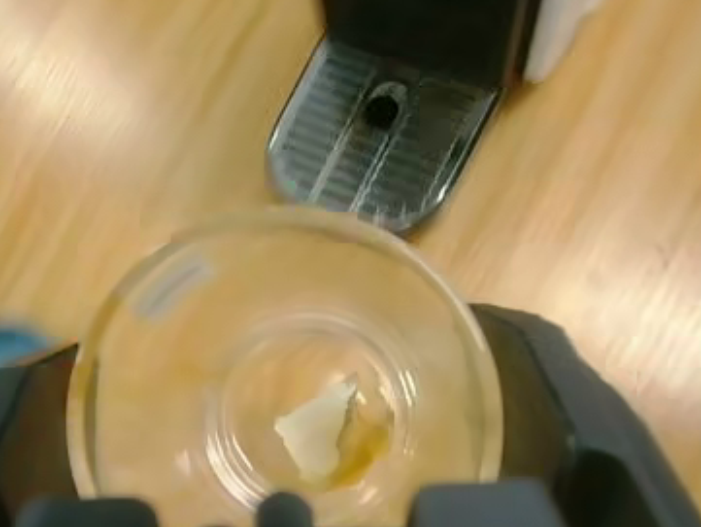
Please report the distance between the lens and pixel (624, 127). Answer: 27.8 centimeters
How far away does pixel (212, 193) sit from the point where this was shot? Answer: 29.5 centimeters
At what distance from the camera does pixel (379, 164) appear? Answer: 26.1 centimeters
